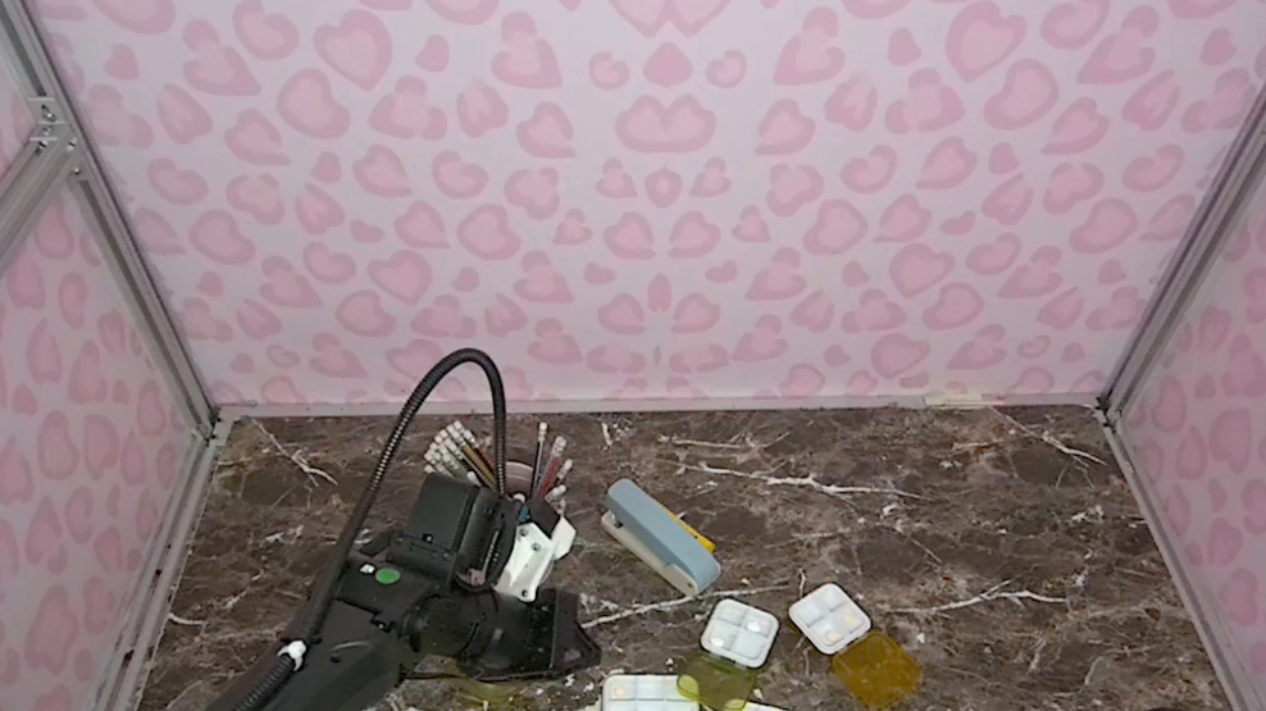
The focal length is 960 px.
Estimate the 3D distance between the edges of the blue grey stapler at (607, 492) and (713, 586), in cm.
15.8
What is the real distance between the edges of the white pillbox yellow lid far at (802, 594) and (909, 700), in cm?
15.3
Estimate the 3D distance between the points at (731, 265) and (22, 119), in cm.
73.8
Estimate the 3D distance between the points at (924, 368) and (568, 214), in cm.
50.6
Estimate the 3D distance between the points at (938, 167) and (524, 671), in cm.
69.9
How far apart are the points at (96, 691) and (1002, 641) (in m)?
0.975
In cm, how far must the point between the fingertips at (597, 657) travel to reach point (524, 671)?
10.6
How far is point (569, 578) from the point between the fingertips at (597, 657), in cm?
25.6
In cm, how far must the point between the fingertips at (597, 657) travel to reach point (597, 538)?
29.2
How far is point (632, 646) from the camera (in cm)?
101.7
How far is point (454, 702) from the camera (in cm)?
97.3
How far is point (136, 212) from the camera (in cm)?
105.5
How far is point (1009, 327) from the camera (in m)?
1.187
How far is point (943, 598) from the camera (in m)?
1.050
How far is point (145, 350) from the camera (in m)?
1.146
